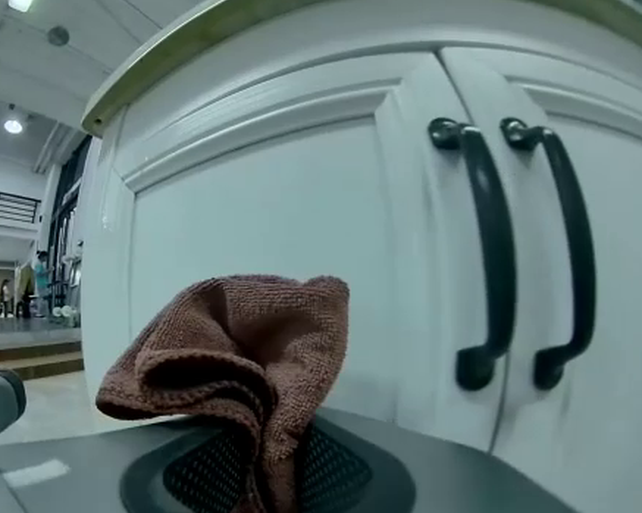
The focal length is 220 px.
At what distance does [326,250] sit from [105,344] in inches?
8.25

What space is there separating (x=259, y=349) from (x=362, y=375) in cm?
4.9

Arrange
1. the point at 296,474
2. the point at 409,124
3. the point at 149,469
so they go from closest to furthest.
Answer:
the point at 149,469
the point at 296,474
the point at 409,124

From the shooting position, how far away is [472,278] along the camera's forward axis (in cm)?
8.8

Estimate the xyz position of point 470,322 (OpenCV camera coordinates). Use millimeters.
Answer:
(64, 25, 85)

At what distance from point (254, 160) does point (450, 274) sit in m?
0.120

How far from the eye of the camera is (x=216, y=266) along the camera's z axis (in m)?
0.121

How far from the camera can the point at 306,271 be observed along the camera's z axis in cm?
10.9

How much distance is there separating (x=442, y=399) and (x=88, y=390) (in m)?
0.313

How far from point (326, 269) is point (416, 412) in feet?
0.258

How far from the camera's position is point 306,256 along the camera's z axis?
0.363ft

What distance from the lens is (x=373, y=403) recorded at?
9.0 cm

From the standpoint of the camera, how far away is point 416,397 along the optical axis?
0.280 ft

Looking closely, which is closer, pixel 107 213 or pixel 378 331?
pixel 378 331

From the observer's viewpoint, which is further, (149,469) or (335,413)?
(335,413)

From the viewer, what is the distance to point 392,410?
8.7 cm

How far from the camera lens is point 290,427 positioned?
0.068 meters

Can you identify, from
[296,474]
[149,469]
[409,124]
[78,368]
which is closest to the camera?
[149,469]

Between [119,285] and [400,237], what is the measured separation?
20.4 cm

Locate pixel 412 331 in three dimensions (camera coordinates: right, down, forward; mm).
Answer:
(41, 31, 93)

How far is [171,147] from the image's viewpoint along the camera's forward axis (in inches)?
5.65

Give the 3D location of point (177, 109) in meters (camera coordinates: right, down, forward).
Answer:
(-0.115, -0.132, 0.152)

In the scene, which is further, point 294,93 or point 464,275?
point 294,93
